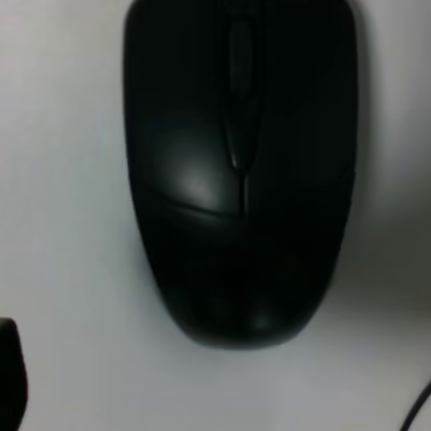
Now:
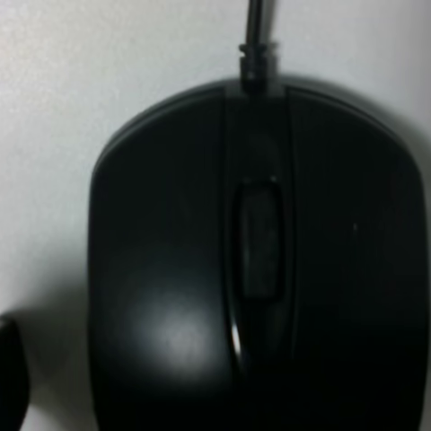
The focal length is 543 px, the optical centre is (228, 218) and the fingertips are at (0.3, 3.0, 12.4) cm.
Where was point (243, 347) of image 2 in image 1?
[232, 135]
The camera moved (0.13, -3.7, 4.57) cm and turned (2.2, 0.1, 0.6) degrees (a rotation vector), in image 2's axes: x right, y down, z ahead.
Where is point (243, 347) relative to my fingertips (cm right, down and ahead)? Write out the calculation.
Match in image 1: (232, 135)
Lens distortion: small
Without the rotation = (232, 135) rotated by (-2.2, -0.1, -0.6) degrees = (230, 156)
Disparity in y = 156 - 347 = -191 px
Pixels from centre = 156 - 218 = -62 px
Depth = (focal length * move down - pixels from centre * move ahead) / disparity = (543 * (-3.7) - (-62) * 4.57) / (-191) = (-2009.1 - (-283.34)) / (-191) = -1725.76 / (-191) = 9.0 cm
Right of the camera = (x - centre x) * depth / focal length = (243 - 228) * 9.0 / 543 = 0.2 cm
Down from the camera = (y - centre y) * depth / focal length = (347 - 218) * 9.0 / 543 = 2.1 cm
From the fingertips = (right, down, depth) - fingertips = (0.2, 2.1, 9.0) - (0.3, 3.0, 12.4) = (-0.1, -0.9, -3.4) cm
Would closing now pinch that exact spot? no
